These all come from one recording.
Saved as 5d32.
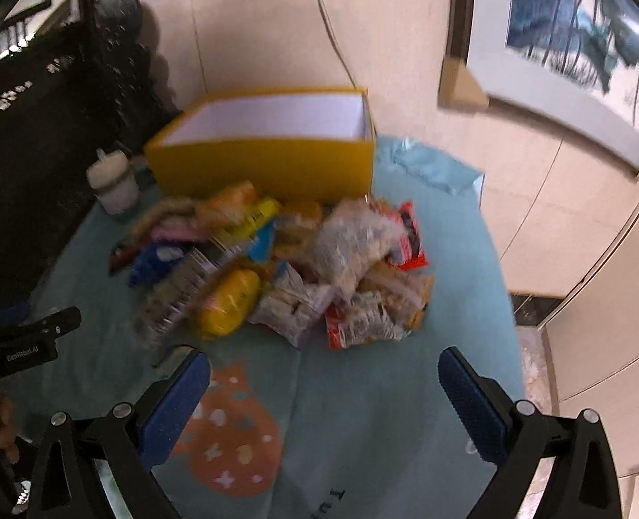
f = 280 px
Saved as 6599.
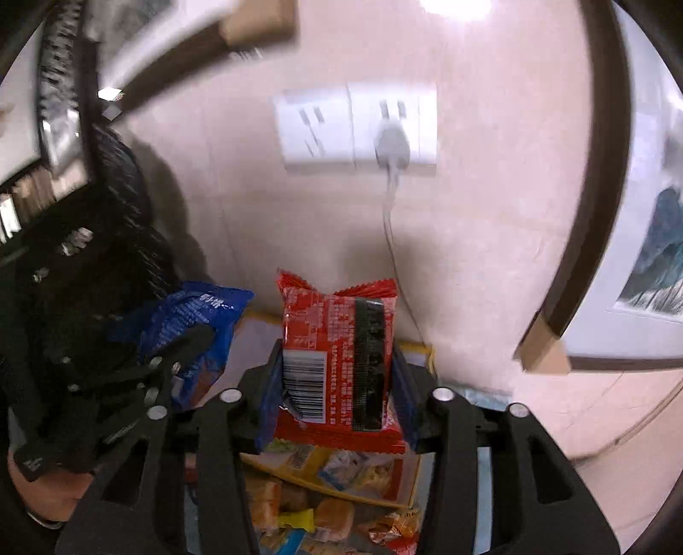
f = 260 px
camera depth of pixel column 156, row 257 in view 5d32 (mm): 279
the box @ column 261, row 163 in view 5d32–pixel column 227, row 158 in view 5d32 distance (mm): 46
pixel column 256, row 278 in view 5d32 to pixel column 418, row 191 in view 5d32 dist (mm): 293
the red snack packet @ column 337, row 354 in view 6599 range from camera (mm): 100
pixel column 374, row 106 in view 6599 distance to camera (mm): 215
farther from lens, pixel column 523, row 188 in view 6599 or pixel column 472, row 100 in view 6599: pixel column 523, row 188 in view 6599
